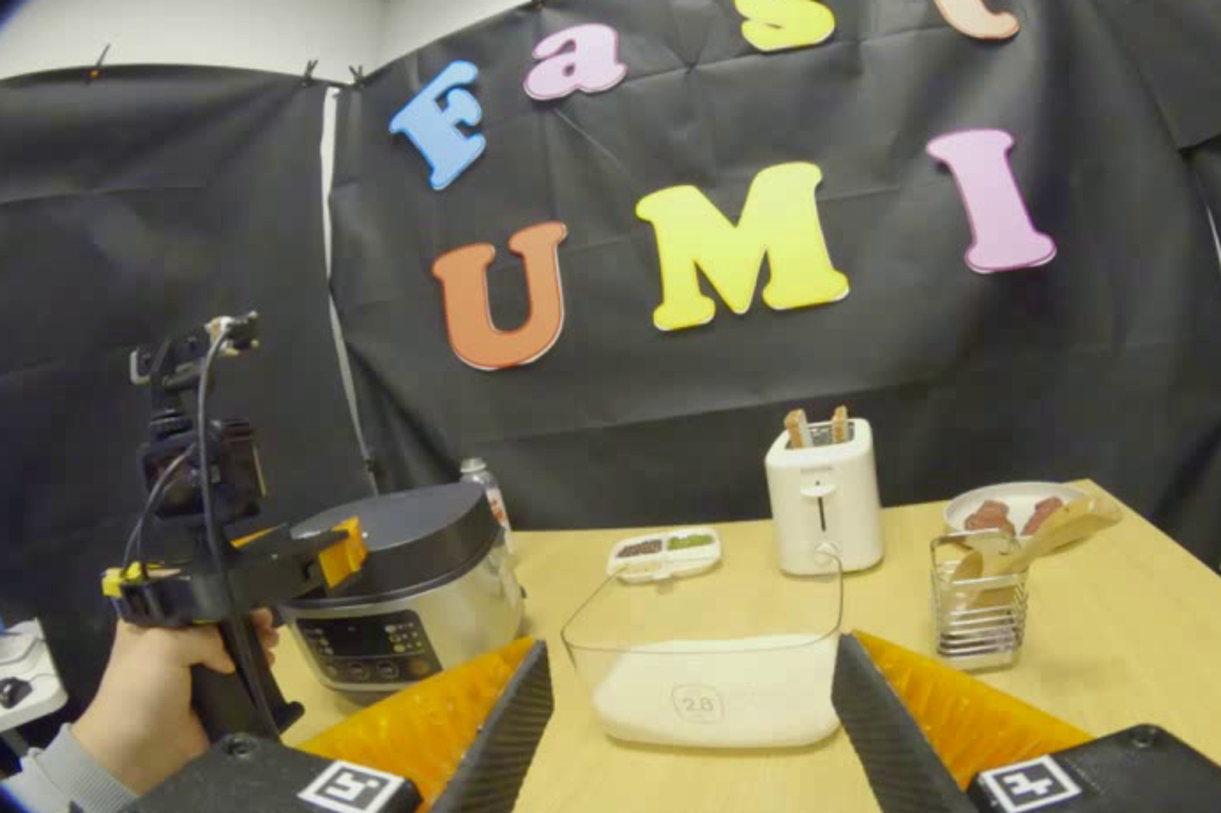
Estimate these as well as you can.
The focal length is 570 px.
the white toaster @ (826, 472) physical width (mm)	126
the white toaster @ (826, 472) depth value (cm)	62.1
